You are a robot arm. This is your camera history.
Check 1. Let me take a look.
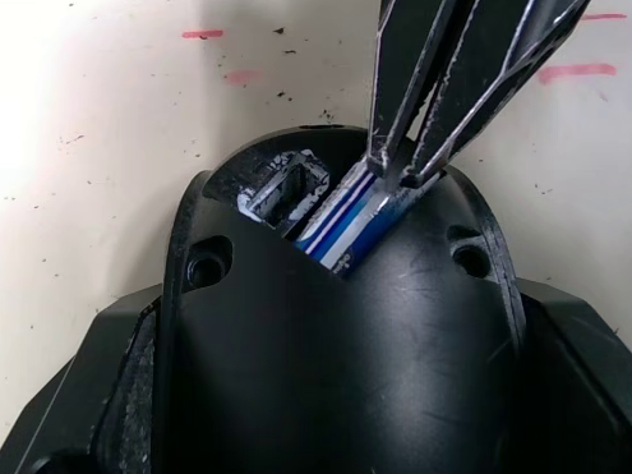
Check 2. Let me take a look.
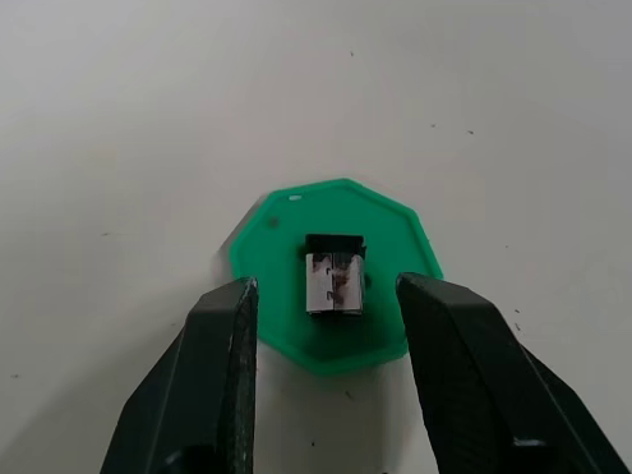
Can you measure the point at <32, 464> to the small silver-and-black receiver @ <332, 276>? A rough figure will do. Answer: 0.07 metres
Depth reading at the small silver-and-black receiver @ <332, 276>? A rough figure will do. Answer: 0.11 metres
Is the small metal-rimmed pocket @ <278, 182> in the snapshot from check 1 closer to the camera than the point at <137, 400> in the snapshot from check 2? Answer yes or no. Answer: no
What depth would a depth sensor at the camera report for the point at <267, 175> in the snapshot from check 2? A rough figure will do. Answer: 0.13 metres
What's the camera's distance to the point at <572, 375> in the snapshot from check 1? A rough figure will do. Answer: 0.07 metres
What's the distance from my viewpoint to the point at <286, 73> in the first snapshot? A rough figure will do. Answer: 0.13 metres
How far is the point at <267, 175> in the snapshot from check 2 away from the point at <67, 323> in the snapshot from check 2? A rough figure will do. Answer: 0.06 metres
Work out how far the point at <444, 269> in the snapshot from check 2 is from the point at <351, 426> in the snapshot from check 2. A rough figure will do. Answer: 0.04 metres
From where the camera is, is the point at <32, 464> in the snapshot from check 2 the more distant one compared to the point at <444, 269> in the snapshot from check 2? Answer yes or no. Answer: no
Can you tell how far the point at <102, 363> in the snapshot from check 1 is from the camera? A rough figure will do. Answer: 0.06 metres
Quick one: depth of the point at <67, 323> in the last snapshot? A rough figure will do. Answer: 0.11 metres
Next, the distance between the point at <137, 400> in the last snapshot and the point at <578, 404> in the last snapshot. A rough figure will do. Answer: 0.06 metres
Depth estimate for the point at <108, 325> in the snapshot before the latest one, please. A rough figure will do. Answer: 0.07 metres
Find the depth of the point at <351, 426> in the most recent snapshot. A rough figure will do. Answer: 0.10 metres
